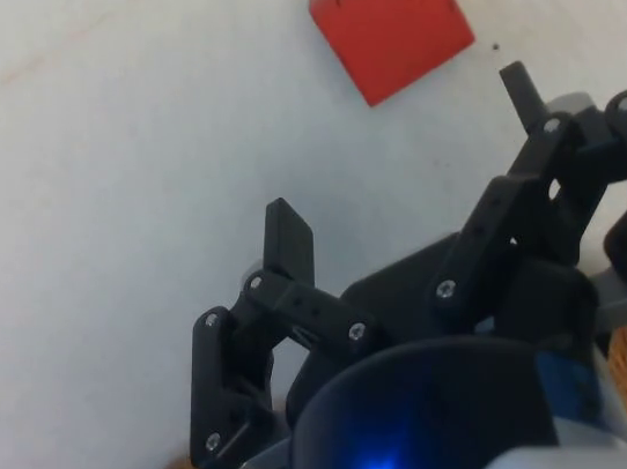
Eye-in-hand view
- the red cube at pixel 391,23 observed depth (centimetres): 27.1
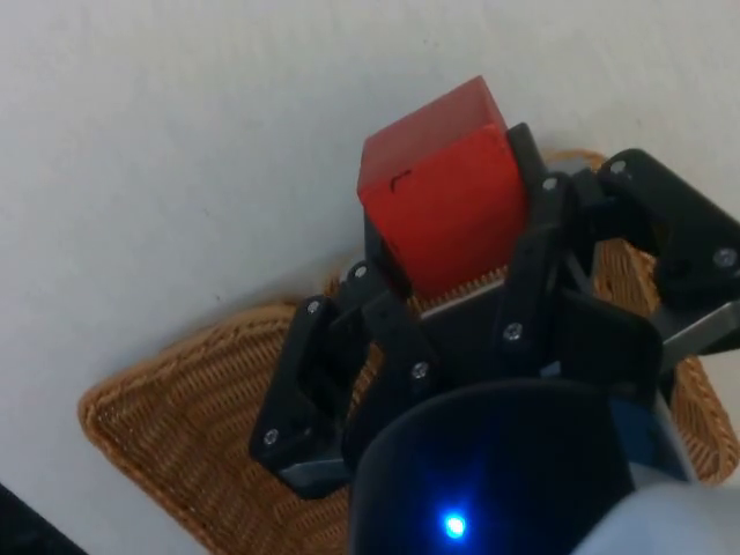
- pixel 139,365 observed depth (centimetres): 46.6
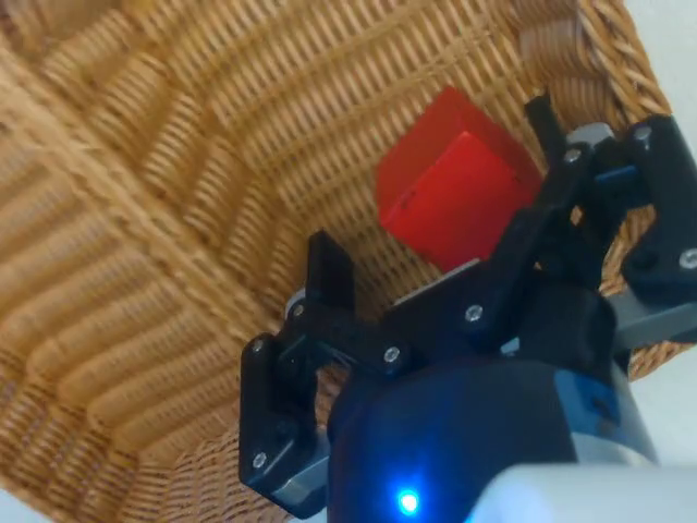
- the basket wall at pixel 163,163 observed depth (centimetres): 26.8
